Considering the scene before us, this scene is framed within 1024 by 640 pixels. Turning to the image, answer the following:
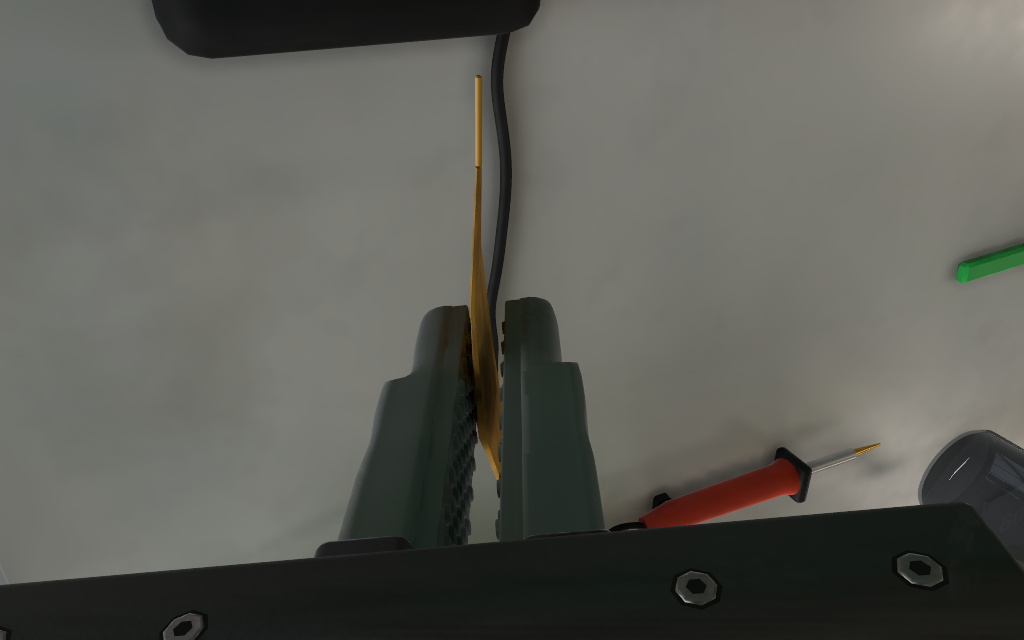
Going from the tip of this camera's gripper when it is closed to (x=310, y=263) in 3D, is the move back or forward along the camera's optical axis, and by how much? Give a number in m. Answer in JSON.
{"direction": "forward", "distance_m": 0.129}

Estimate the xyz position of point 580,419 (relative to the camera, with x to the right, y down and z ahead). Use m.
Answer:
(0.011, 0.016, 0.117)

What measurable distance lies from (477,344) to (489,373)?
18 mm

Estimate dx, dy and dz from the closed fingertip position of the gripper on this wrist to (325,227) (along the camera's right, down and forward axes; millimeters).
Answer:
(-70, -42, 125)

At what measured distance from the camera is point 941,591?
65 mm

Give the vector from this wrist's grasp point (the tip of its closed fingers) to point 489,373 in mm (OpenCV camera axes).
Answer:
(0, 7, -14)

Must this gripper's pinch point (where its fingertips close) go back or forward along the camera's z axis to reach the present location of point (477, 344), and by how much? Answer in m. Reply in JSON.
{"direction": "back", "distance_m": 0.031}

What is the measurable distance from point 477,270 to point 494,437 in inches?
1.44

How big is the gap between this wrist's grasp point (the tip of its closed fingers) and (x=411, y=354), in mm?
171

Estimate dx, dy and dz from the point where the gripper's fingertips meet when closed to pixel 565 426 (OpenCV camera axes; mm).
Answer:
(13, 12, -49)

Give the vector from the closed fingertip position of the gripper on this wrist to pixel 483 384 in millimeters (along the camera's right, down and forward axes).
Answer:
(-1, 8, -24)

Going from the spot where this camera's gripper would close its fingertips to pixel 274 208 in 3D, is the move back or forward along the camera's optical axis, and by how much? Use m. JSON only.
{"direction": "forward", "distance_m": 0.114}

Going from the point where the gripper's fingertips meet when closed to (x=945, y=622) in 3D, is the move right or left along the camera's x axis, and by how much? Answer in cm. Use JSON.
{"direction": "right", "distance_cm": 4.2}

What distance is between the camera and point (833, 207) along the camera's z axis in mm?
400

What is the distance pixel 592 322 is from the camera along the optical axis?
366mm

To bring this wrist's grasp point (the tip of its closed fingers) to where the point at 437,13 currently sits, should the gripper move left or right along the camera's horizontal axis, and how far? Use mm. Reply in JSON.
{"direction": "left", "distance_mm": 21}

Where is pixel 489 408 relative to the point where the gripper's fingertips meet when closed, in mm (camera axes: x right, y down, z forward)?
(0, 13, -18)

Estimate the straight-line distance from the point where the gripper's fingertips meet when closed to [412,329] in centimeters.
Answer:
16.6

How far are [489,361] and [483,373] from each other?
0.012m

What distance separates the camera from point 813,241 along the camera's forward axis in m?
0.405
